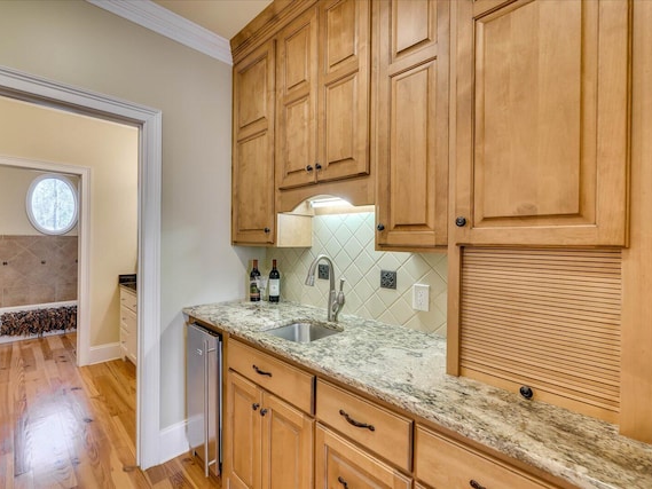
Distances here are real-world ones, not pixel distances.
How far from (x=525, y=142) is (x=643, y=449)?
2.53ft

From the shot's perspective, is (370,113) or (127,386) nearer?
(370,113)

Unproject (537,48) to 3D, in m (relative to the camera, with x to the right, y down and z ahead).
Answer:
(0.58, -0.54, 0.93)

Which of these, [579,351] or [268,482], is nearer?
[579,351]

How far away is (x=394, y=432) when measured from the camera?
0.99 metres

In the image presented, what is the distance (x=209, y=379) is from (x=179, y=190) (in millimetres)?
1153

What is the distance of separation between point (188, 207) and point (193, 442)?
1.44 m

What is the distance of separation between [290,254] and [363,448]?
1.45 m

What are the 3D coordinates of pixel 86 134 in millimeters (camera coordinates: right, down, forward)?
(-2600, -1191, 3432)

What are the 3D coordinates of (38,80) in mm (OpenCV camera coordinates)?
(-1387, -789, 1514)

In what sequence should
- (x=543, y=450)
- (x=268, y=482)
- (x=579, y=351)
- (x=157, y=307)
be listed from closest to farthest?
(x=543, y=450) < (x=579, y=351) < (x=268, y=482) < (x=157, y=307)

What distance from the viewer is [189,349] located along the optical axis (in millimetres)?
1954

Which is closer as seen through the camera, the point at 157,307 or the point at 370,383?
the point at 370,383

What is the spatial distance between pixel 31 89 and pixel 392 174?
5.72 ft

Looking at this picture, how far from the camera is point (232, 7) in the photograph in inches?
74.1

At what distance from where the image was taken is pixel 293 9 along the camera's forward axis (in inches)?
70.4

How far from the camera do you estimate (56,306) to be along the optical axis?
189 inches

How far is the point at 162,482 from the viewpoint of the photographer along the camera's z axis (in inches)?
71.2

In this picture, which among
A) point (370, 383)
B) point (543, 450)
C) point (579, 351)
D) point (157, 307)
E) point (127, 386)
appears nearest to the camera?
point (543, 450)

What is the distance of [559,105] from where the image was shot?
0.89 metres

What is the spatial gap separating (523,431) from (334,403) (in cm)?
58

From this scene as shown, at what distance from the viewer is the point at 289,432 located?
1.33 m

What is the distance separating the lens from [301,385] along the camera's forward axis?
1276mm
